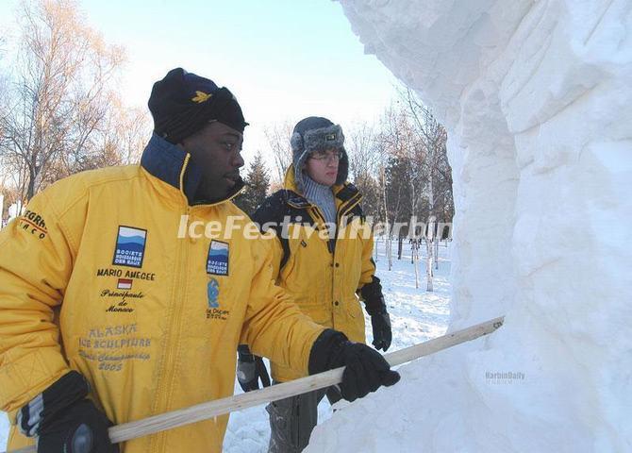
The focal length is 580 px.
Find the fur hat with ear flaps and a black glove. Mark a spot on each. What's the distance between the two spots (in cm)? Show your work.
Fur hat with ear flaps: pixel (317, 142), depth ≈ 213.4 cm
Black glove: pixel (354, 363), depth ≈ 144.1 cm
Gap in the image plane ≈ 66.3 cm
Depth gap = 213.4 - 144.1 = 69.3 cm
Total distance = √(gap in the image plane² + depth gap²) = √(66.3² + 69.3²) = 95.9 cm
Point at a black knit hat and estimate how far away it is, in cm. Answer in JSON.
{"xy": [191, 106], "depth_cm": 144.7}
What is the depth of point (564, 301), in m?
1.33
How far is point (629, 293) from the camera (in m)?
1.21
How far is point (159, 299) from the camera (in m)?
1.36
